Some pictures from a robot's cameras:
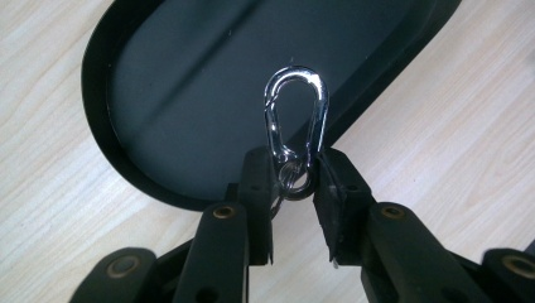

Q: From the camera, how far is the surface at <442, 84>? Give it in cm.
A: 22.4
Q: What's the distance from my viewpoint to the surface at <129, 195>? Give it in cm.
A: 19.3
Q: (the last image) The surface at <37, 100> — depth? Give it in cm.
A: 18.0
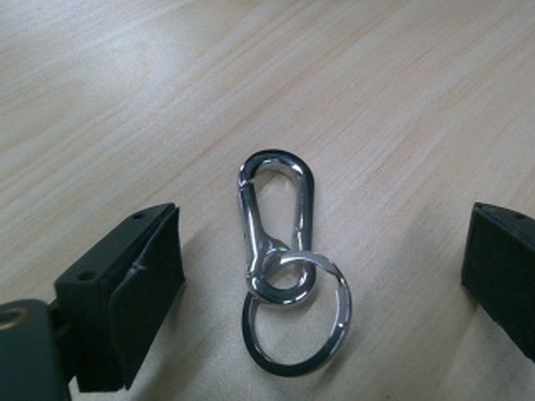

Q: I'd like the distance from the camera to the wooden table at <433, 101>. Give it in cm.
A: 13.1
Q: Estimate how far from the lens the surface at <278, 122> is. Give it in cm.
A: 12.9
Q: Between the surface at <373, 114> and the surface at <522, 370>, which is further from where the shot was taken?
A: surface at <373, 114>
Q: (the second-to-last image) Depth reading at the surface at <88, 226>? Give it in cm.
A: 19.0
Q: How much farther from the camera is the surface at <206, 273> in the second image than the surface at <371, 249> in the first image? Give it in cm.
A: 3.0
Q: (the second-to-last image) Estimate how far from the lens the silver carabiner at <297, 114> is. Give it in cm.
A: 20.6
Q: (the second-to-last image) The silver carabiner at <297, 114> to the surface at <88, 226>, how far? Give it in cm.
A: 16.9
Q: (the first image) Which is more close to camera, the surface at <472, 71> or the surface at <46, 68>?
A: surface at <46, 68>
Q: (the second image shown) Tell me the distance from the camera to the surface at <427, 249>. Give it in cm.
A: 10.4
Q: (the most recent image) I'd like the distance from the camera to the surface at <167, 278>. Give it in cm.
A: 8.3
